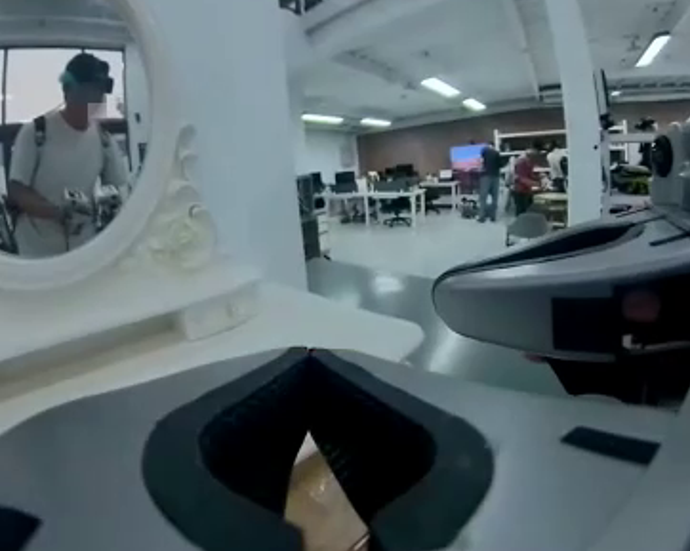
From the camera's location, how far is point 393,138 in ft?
16.497

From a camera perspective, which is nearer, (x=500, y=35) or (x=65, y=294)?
(x=65, y=294)

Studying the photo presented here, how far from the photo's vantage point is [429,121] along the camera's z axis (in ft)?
16.148

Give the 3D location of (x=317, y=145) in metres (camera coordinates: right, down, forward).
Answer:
(-0.452, -2.247, 4.625)

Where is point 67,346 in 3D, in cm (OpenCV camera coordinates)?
(-48.7, 16.0, 39.1)

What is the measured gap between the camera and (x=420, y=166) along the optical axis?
5.127 metres

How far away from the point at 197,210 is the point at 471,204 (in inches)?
210.13

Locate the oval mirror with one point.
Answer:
(35, 151)

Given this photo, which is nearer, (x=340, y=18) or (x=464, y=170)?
(x=340, y=18)

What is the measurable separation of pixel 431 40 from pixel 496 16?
90.7 centimetres

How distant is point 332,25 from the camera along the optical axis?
2.252 m

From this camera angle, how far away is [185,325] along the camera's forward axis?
0.486 meters

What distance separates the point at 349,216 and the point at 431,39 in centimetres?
348.3

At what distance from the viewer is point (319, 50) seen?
8.246 ft

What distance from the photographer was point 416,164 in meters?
5.137

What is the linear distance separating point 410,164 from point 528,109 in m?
2.530

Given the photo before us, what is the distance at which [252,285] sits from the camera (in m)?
0.566

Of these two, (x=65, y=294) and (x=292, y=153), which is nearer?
(x=65, y=294)
